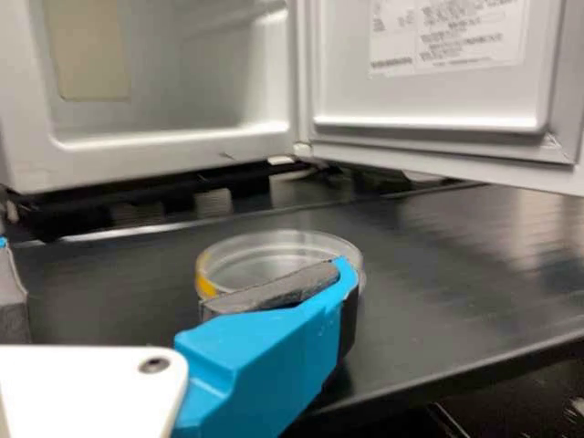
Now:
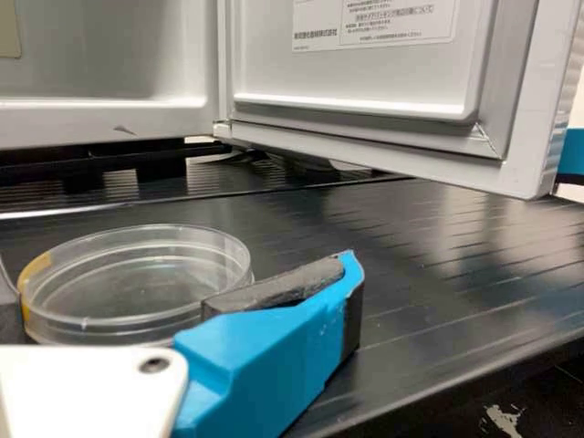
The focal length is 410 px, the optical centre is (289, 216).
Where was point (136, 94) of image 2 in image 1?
[223, 123]
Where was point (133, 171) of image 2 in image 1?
[226, 190]
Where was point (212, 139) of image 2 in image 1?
[293, 158]
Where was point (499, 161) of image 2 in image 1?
[572, 165]
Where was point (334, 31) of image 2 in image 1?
[409, 59]
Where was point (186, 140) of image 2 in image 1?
[269, 161]
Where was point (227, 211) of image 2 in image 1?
[317, 220]
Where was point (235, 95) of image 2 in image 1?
[315, 119]
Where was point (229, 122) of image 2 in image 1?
[309, 143]
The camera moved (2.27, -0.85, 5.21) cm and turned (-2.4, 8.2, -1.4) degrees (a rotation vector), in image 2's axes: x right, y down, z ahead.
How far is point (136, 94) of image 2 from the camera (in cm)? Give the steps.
In image 1: (223, 123)
Lens distortion: small
Without the rotation = (223, 123) rotated by (2.4, -8.2, 1.4) degrees = (163, 99)
Shift in x = 163 - 136 = 27 px
Pixels from centre = 163 - 289 = -126 px
Depth = (focal length * move right - pixels from centre * move ahead) / shift = (410 * 2.27 - (-126) * 5.21) / 27 = (930.7 - (-656.46)) / 27 = 1587.16 / 27 = 58.8 cm
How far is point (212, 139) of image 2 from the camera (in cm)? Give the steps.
In image 1: (293, 158)
Lens distortion: small
Without the rotation = (293, 158) rotated by (2.4, -8.2, 1.4) degrees = (235, 139)
Shift in x = 235 - 212 = 23 px
Pixels from centre = 235 - 289 = -54 px
Depth = (focal length * move right - pixels from centre * move ahead) / shift = (410 * 2.27 - (-54) * 5.21) / 23 = (930.7 - (-281.34)) / 23 = 1212.04 / 23 = 52.7 cm
